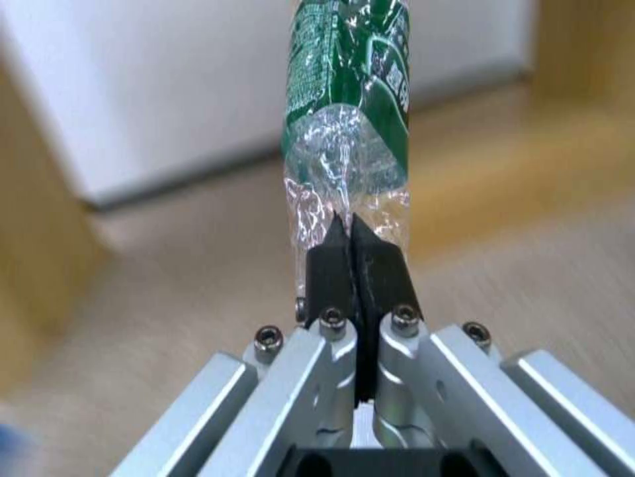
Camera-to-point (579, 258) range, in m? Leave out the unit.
0.468

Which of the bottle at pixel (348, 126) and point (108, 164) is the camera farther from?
point (108, 164)

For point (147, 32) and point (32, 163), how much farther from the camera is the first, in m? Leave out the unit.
0.163

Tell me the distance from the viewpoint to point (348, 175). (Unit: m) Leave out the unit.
0.136

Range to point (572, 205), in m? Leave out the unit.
0.543

